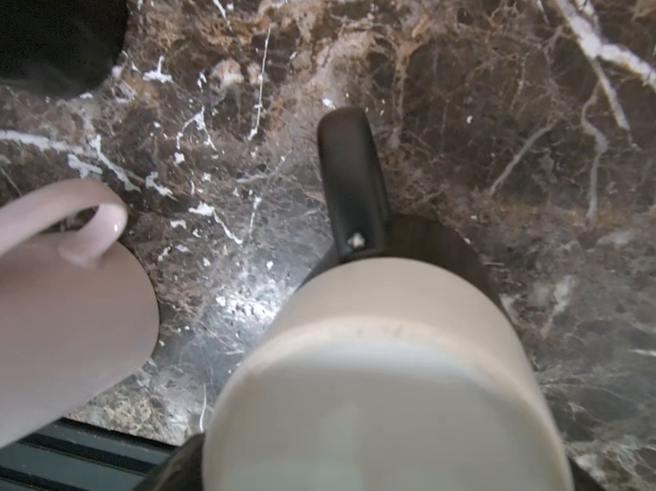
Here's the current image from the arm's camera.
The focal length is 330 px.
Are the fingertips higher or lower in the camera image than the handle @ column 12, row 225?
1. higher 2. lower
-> 2.
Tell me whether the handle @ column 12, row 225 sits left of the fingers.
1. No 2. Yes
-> 2.
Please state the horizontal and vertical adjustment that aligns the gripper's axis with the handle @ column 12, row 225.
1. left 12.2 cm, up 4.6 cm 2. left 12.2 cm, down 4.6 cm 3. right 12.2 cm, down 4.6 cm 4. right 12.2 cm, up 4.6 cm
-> 1.
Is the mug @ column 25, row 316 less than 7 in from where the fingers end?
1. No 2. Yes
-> 2.
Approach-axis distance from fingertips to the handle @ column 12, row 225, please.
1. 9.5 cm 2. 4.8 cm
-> 2.
